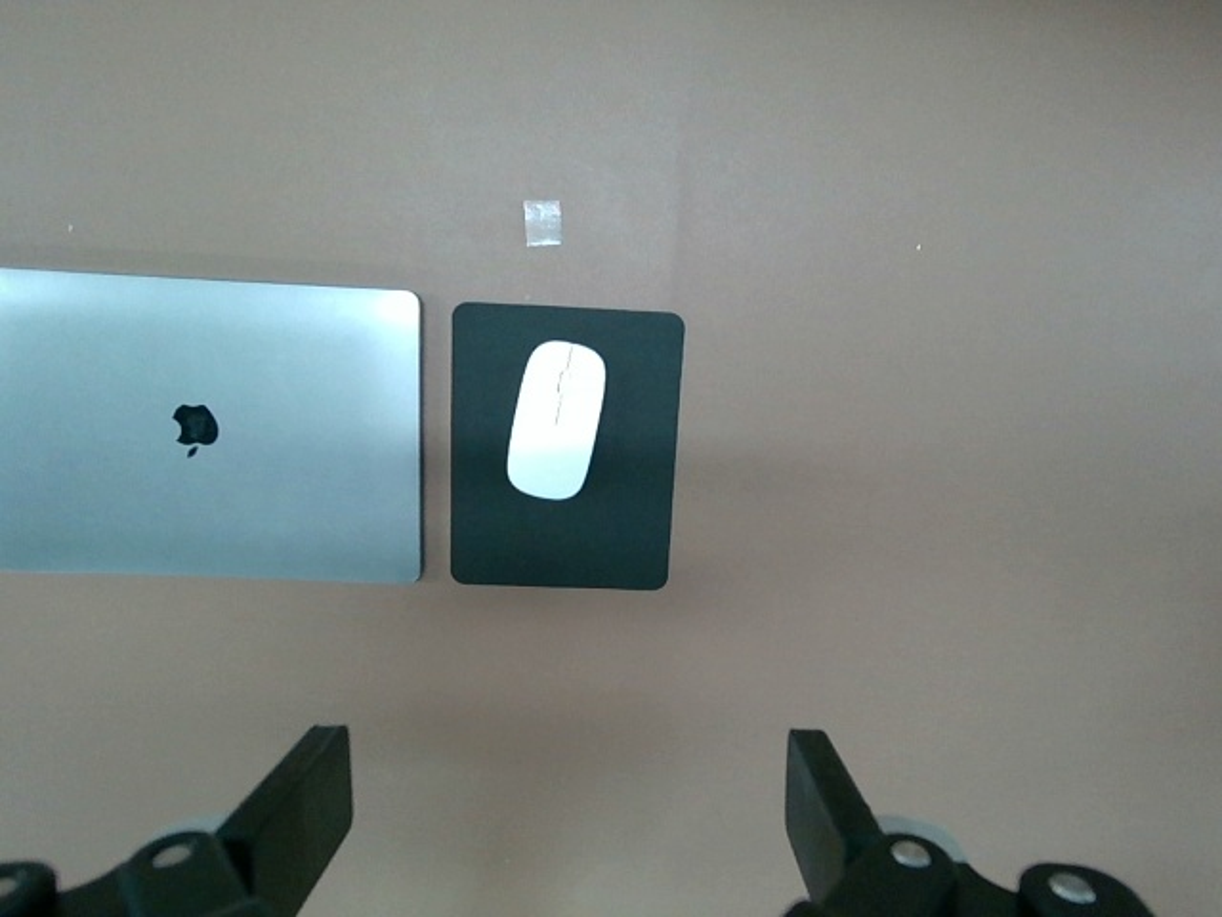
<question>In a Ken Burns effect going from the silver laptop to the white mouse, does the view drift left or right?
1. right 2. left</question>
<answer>1. right</answer>
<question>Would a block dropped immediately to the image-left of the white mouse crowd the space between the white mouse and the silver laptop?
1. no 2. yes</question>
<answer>2. yes</answer>
